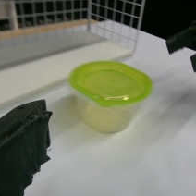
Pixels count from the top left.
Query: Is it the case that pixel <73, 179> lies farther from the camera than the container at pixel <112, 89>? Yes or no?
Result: No
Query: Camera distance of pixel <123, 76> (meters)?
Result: The distance between the lens and pixel <123, 76> is 0.281 meters.
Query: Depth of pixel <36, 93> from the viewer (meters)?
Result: Pixel <36, 93> appears at a camera distance of 0.317 meters.
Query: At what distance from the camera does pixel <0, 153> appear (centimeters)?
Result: Measured from the camera, pixel <0, 153> is 6.3 centimeters away.
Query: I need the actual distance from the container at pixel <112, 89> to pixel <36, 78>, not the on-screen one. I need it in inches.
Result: The straight-line distance between the container at pixel <112, 89> and pixel <36, 78> is 5.7 inches.
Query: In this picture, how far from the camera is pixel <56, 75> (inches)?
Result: Pixel <56, 75> appears at a camera distance of 13.8 inches.
